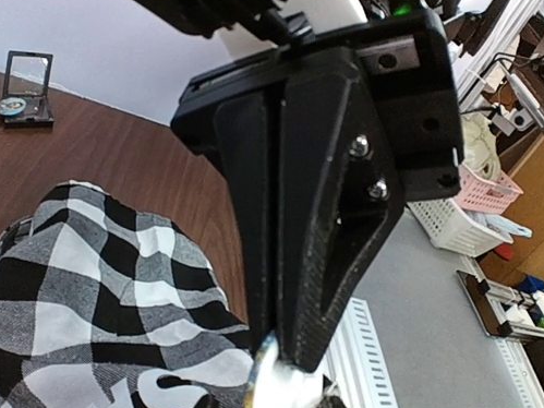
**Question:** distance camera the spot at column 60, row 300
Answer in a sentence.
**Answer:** The depth at the spot at column 60, row 300 is 21.2 centimeters.

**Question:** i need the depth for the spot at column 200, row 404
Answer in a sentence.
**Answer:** As far as I can tell, the spot at column 200, row 404 is 8.3 centimeters from the camera.

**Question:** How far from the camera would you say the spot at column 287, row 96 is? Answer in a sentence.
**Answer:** The spot at column 287, row 96 has a depth from the camera of 10.3 centimeters.

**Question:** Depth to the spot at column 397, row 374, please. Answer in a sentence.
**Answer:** The camera is separated from the spot at column 397, row 374 by 39.6 centimeters.

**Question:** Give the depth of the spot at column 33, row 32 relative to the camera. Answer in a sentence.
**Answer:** The z-distance from the camera to the spot at column 33, row 32 is 48.2 centimeters.

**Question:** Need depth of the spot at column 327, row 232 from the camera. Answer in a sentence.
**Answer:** The spot at column 327, row 232 has a depth from the camera of 9.5 centimeters.

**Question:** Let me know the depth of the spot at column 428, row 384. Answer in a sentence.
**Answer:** The estimated depth of the spot at column 428, row 384 from the camera is 40.7 centimeters.

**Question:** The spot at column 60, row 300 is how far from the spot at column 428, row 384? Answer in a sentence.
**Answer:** Taking depth into account, the spot at column 428, row 384 and the spot at column 60, row 300 are 43.1 centimeters apart.

